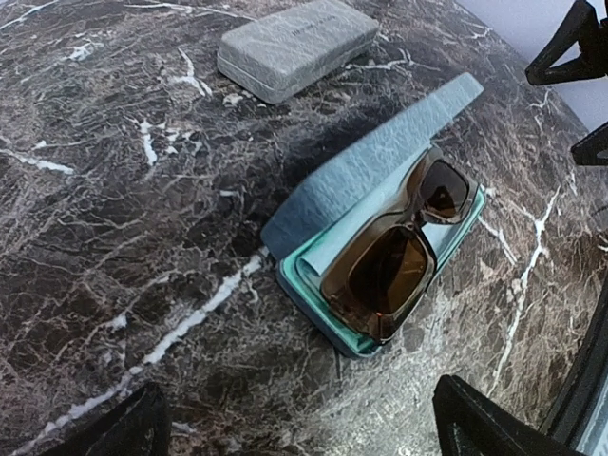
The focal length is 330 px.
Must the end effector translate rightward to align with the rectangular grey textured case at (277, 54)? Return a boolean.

False

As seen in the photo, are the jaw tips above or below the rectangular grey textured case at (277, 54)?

In the photo, the jaw tips are below the rectangular grey textured case at (277, 54).

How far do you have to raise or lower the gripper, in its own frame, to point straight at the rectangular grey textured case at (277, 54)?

For the arm to point straight at the rectangular grey textured case at (277, 54), its up/down shift in the end effector's frame is 11.5 centimeters up.

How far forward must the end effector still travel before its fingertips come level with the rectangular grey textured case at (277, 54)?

The rectangular grey textured case at (277, 54) is 17.6 centimeters ahead.

